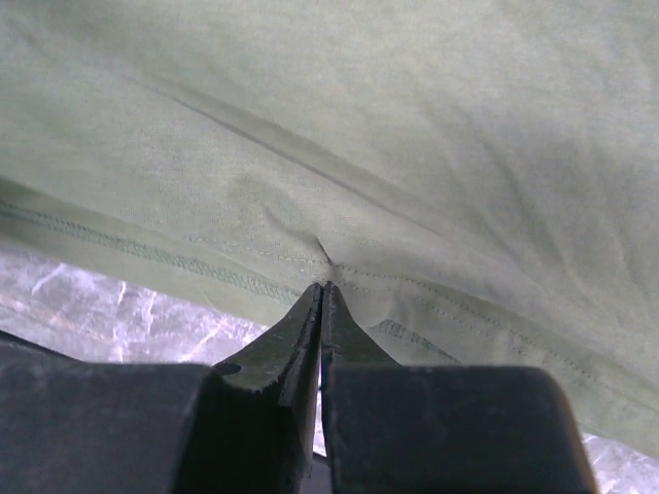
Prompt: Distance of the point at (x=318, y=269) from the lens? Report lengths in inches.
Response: Roughly 6.5 in.

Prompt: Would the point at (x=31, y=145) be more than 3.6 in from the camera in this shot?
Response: Yes

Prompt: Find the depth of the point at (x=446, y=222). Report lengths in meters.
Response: 0.156 m from the camera.

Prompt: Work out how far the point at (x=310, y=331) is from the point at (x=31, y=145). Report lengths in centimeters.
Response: Somewhere around 13.9 cm.

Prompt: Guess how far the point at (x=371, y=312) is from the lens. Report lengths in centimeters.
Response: 17.4 cm from the camera.

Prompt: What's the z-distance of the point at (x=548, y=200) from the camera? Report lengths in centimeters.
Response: 14.9 cm from the camera.

